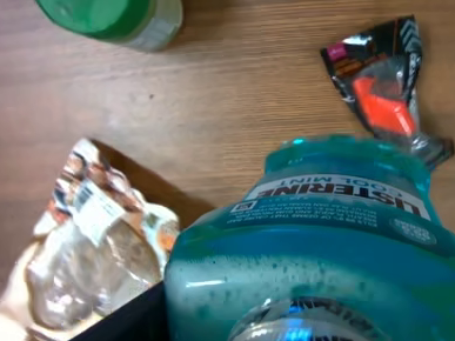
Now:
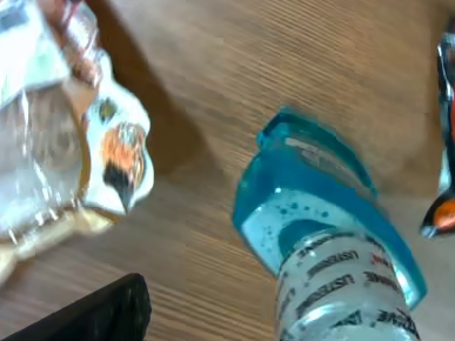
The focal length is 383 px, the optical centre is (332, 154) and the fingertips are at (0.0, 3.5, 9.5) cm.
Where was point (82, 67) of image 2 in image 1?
[128, 203]
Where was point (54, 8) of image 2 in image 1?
[102, 179]
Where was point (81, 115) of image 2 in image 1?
[139, 230]
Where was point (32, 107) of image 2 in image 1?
[113, 239]
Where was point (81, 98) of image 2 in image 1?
[135, 220]
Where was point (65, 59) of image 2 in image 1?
[118, 203]
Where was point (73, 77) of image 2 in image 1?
[126, 211]
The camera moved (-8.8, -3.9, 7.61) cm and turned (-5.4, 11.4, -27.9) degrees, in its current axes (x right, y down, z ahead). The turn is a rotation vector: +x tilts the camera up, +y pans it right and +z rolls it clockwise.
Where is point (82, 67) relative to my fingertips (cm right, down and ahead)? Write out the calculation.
In image 1: (128, 203)
Lens distortion: small
Without the rotation = (128, 203) rotated by (5.4, -11.4, 27.9) degrees = (29, 36)
Disparity in x = 29 − 82 = -53 px
Pixels from centre = 29 − 332 = -303 px
Depth = (focal length × move right − pixels from centre × move ahead) / disparity = (383 × (-8.8) − (-303) × 7.61) / (-53) = (-3370.4 − (-2305.83)) / (-53) = -1064.57 / (-53) = 20.1 cm
Right of the camera ≈ -13.3 cm
Down from the camera ≈ -4.6 cm
Offset = (right, down, depth) − fingertips = (-13.3, -4.6, 20.1) − (0.0, 3.5, 9.5) = (-13.3, -8.1, 10.6) cm
Between the fingers? no
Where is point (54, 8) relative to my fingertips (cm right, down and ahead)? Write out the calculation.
In image 1: (102, 179)
Lens distortion: small
Without the rotation = (102, 179) rotated by (5.4, -11.4, 27.9) degrees = (9, -5)
Disparity in x = 9 − 54 = -45 px
Pixels from centre = 9 − 332 = -323 px
Depth = (focal length × move right − pixels from centre × move ahead) / disparity = (383 × (-8.8) − (-323) × 7.61) / (-45) = (-3370.4 − (-2458.03)) / (-45) = -912.37 / (-45) = 20.3 cm
Right of the camera ≈ -15.0 cm
Down from the camera ≈ -7.8 cm
Offset = (right, down, depth) − fingertips = (-15.0, -7.8, 20.3) − (0.0, 3.5, 9.5) = (-15.0, -11.3, 10.8) cm
Between the fingers? no
